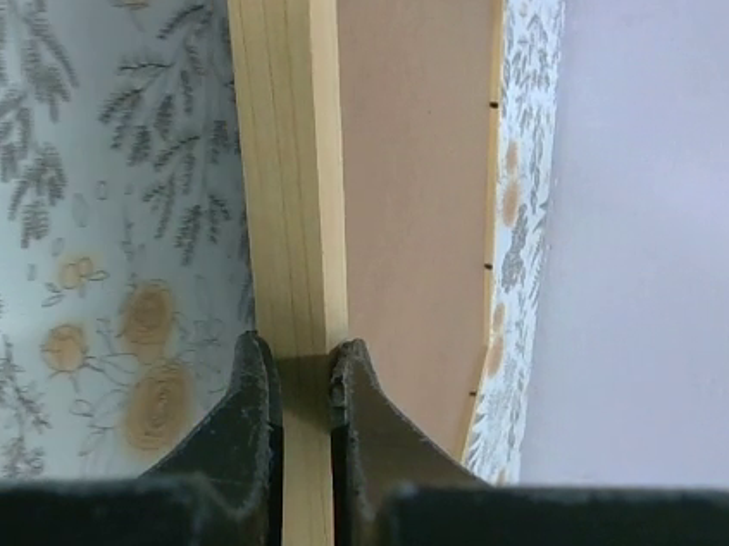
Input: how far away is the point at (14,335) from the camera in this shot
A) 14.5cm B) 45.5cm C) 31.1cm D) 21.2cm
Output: D
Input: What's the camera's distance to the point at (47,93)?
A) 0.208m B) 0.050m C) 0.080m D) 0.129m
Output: A
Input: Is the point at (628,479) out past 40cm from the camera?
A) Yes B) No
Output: A
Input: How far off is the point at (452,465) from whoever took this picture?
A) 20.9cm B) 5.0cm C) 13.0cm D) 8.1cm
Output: D
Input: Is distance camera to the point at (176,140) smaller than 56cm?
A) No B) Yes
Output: B
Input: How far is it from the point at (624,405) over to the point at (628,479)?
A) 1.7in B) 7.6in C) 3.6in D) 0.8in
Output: C
